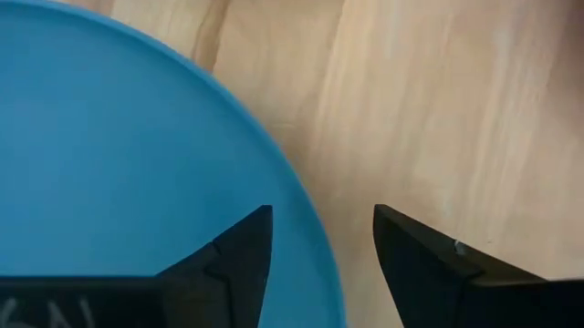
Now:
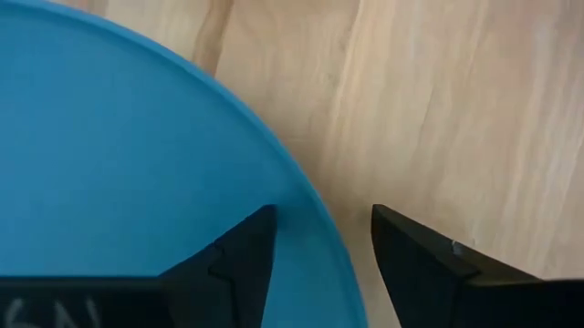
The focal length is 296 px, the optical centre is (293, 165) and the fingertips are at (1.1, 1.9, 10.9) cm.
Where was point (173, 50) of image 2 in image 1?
[173, 47]
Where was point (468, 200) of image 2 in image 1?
[439, 179]
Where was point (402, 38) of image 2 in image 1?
[381, 39]
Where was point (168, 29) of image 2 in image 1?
[170, 27]
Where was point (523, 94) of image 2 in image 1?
[485, 87]
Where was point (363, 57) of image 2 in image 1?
[346, 55]
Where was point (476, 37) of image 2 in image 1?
[446, 39]
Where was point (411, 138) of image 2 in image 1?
[389, 126]
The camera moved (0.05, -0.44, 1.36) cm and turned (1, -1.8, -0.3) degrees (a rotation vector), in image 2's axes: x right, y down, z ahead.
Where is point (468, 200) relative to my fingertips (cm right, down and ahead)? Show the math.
In image 1: (439, 179)
Lens distortion: small
Corrected for the turn = (439, 179) rotated by (-1, 1.8, 0.3) degrees = (451, 185)
Parallax in x = 451 - 468 = -17 px
Pixels from centre = 451 - 293 = 158 px
Depth = (focal length × move right - pixels from centre × move ahead) / parallax = (296 × 0.05 - 158 × 1.36) / (-17) = (14.8 - 214.88) / (-17) = -200.08 / (-17) = 11.8 cm
Right of the camera = (x - centre x) × depth / focal length = (468 - 293) × 11.8 / 296 = 7.0 cm
Down from the camera = (y - centre y) × depth / focal length = (200 - 165) × 11.8 / 296 = 1.4 cm
Offset = (right, down, depth) - fingertips = (7.0, 1.4, 11.8) - (1.1, 1.9, 10.9) = (5.9, -0.5, 0.9) cm
If I closed now, would that point be between the fingertips? no
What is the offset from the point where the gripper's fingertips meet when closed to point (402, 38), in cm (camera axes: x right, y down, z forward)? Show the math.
In image 1: (381, 39)
Lens distortion: small
Corrected for the turn = (381, 39) rotated by (-1, 1.8, 0.3) degrees = (391, 44)
Parallax in x = 391 - 402 = -11 px
Pixels from centre = 391 - 293 = 98 px
Depth = (focal length × move right - pixels from centre × move ahead) / parallax = (296 × 0.05 - 98 × 1.36) / (-11) = (14.8 - 133.28) / (-11) = -118.48 / (-11) = 10.8 cm
Right of the camera = (x - centre x) × depth / focal length = (402 - 293) × 10.8 / 296 = 4.0 cm
Down from the camera = (y - centre y) × depth / focal length = (38 - 165) × 10.8 / 296 = -4.6 cm
Offset = (right, down, depth) - fingertips = (4.0, -4.6, 10.8) - (1.1, 1.9, 10.9) = (2.9, -6.5, -0.1) cm
If I closed now, would that point be between the fingertips? no
